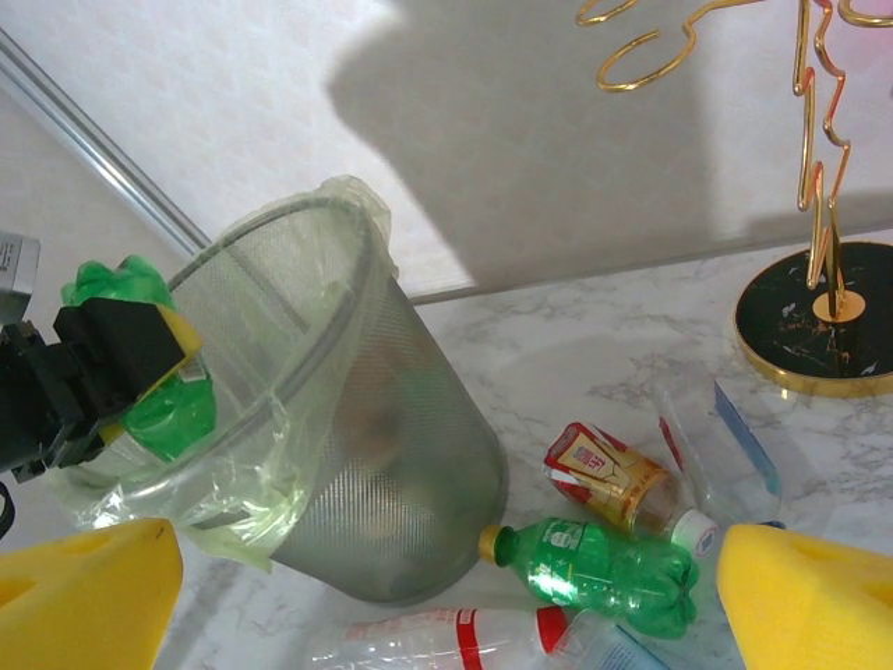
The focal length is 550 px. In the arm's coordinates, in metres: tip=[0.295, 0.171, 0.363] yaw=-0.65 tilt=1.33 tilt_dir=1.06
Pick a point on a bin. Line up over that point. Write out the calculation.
Bin: at (349, 461)
Where the gripper would land: below the picture
Offset right in the picture ≈ -0.151 m
Offset up in the picture ≈ 0.164 m
Picture right, in the arm's axes = (cos(yaw), sin(yaw)) = (cos(-0.65), sin(-0.65)) = (0.796, -0.605)
Picture up, in the arm's axes = (-sin(yaw), cos(yaw)) = (0.605, 0.796)
Move = offset right × picture right + offset up × picture up = -0.151 × (0.796, -0.605) + 0.164 × (0.605, 0.796) = (-0.021, 0.222) m
New position = tip + move = (0.295, 0.171) + (-0.021, 0.222) = (0.274, 0.393) m
Length of the move = √((-0.021)² + 0.222²) = 0.223 m
Already lined up (within 0.02 m)? 0.223 ≥ 0.02, so no
